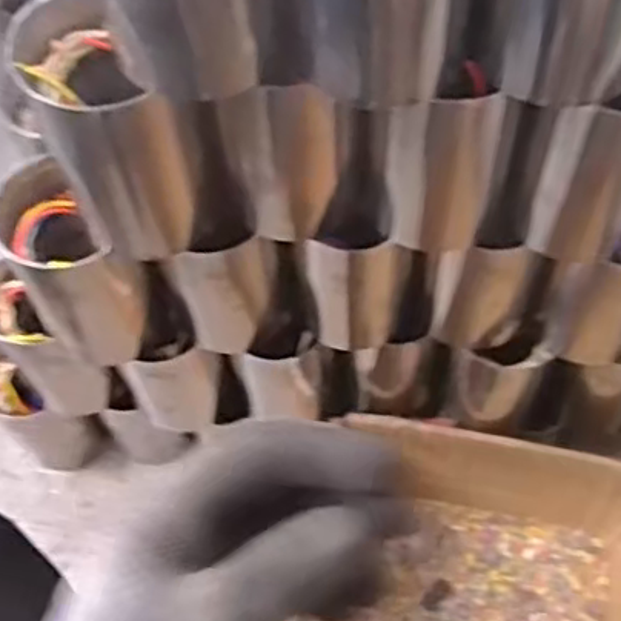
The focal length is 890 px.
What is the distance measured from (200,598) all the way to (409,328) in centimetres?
43.6

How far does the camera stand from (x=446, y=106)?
48.2cm

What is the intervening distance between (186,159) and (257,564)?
31.1 centimetres

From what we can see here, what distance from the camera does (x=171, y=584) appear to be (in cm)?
26.8

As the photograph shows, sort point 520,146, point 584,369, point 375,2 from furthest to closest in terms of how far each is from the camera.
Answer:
point 584,369 → point 520,146 → point 375,2

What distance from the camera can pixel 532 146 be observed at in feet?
1.69

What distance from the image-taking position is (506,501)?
820mm

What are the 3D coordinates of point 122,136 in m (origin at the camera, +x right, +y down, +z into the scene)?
(-0.100, -0.093, 0.504)

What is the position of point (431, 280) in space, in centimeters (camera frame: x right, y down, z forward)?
(8.7, -2.0, 63.7)

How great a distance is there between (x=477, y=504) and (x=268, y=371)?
0.871 ft

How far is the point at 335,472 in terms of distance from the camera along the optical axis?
29.2cm

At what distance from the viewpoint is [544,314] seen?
668mm

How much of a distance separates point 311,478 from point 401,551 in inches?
22.19

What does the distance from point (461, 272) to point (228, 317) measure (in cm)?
17.0

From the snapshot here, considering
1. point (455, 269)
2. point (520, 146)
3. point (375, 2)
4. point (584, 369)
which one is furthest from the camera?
point (584, 369)

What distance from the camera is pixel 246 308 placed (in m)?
0.65

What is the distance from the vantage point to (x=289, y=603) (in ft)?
0.88

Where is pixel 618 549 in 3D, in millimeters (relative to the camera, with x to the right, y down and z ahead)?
(284, 220, 780)

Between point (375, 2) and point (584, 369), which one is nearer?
point (375, 2)

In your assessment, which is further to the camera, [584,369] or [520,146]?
[584,369]

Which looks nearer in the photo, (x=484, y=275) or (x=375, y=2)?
(x=375, y=2)

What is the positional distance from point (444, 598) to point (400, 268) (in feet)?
1.15

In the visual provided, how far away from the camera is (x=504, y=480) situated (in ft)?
2.61
